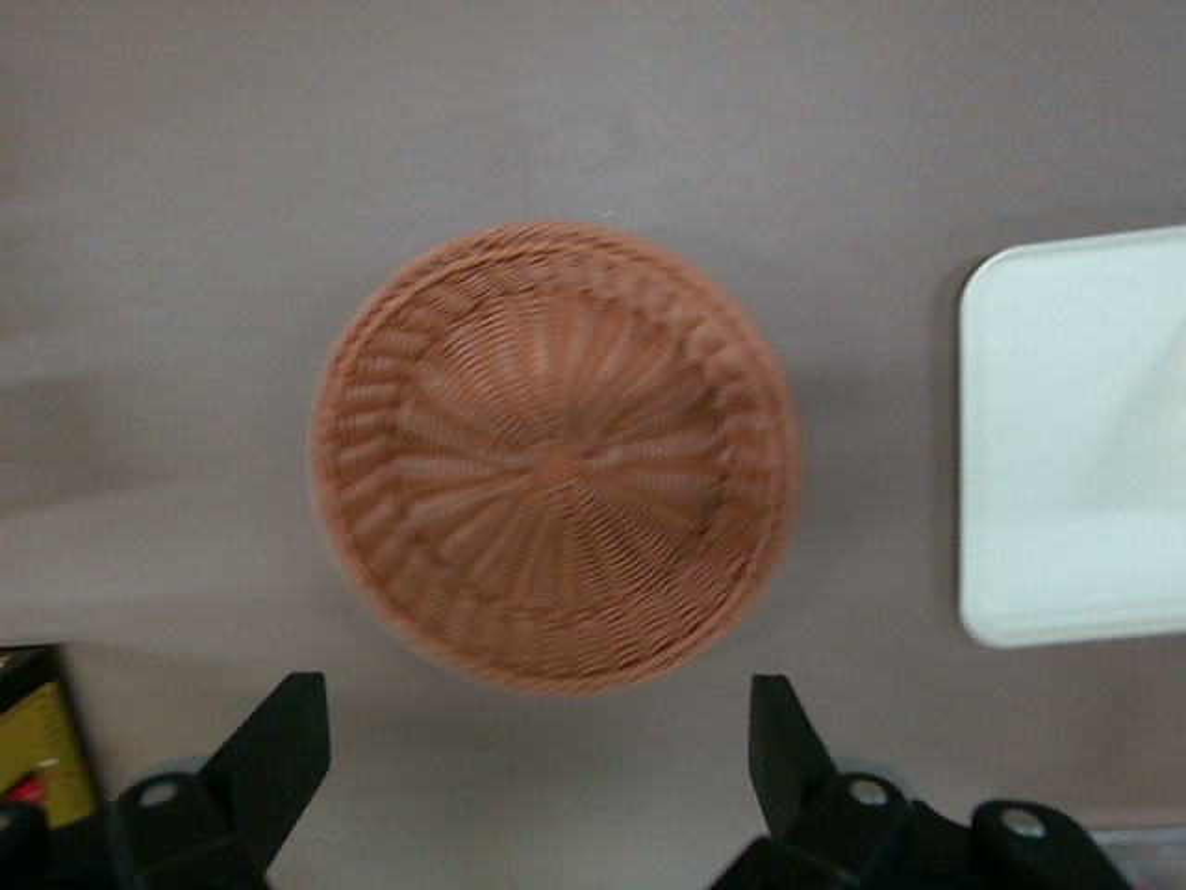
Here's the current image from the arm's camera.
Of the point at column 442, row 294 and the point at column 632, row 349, the point at column 442, row 294 is higher.
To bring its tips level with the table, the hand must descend 324 mm.
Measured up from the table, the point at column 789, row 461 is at 64 mm.
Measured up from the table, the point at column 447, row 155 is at 0 mm.
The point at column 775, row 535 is 61 mm above the table.
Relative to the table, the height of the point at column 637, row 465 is 16 mm.
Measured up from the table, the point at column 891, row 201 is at 0 mm.
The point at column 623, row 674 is 51 mm above the table.
